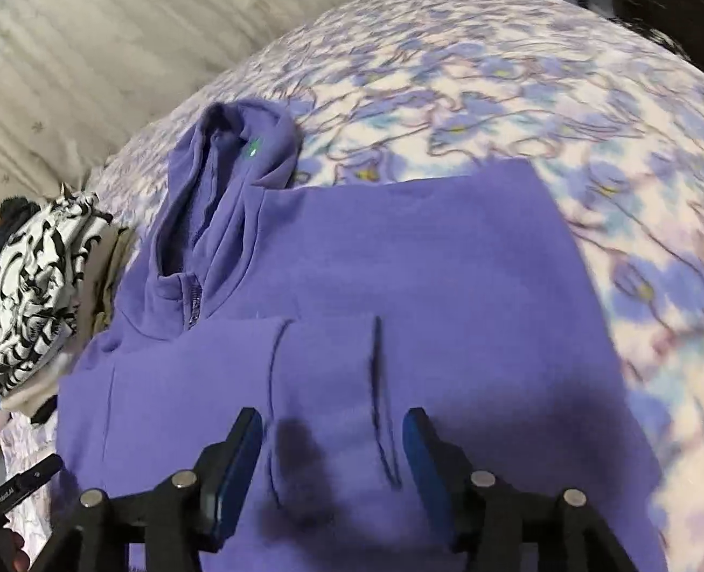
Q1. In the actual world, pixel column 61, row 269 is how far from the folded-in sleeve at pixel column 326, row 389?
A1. 36.1 cm.

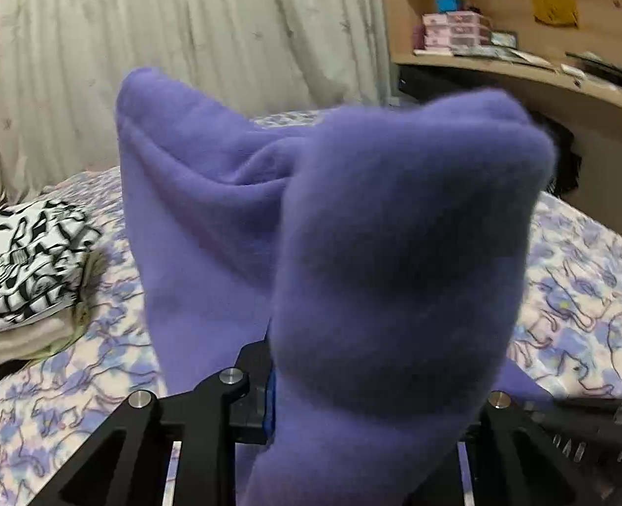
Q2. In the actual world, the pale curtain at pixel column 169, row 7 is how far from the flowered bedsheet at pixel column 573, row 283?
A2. 151.1 cm.

